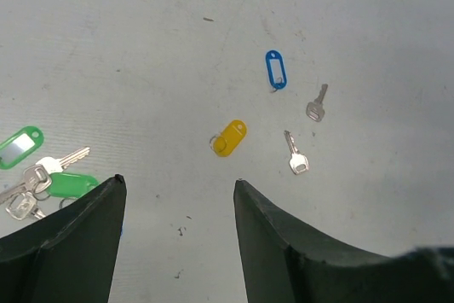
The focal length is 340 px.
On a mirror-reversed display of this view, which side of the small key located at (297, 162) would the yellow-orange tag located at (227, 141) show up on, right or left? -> right
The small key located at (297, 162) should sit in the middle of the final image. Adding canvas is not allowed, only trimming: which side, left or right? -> left
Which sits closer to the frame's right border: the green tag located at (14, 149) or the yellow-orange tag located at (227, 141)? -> the yellow-orange tag
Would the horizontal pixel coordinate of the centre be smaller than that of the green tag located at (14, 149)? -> no
